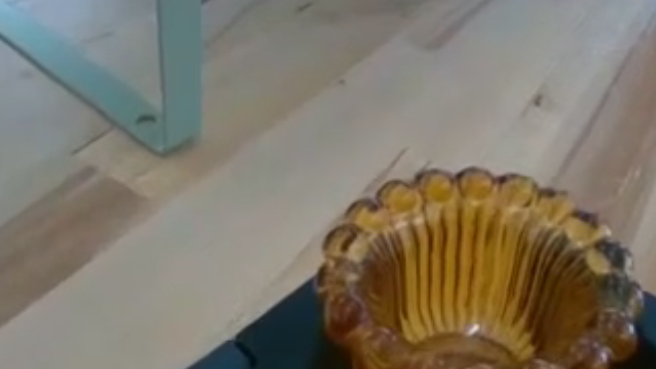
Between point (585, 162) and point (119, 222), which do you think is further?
point (585, 162)

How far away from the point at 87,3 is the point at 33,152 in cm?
11.0

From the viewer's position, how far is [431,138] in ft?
0.880

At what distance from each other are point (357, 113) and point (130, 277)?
0.117 meters

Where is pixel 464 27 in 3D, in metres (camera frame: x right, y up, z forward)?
(0.074, 0.085, 0.352)

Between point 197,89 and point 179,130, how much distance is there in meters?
0.017

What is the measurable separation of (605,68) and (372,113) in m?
0.146

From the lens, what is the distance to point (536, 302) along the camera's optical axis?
94mm

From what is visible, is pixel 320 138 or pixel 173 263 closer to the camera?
pixel 173 263

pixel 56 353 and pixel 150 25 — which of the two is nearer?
pixel 56 353

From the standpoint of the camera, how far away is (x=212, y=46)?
0.990 feet

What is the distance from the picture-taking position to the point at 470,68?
0.316 meters

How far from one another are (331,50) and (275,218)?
0.118 meters

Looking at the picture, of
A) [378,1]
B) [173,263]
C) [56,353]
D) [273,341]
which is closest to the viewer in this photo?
[273,341]

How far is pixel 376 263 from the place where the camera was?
0.092 m

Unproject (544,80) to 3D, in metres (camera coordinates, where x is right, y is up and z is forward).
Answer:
(0.106, 0.051, 0.317)

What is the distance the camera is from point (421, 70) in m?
0.310

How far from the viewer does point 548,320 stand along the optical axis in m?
0.092

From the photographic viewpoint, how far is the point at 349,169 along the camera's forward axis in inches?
9.72

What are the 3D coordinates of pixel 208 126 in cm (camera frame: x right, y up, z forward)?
(-4.4, 2.2, 25.6)

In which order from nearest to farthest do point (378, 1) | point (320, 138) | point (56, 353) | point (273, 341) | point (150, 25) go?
point (273, 341), point (56, 353), point (320, 138), point (150, 25), point (378, 1)

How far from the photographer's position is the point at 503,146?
270mm

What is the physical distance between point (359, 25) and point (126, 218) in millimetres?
170
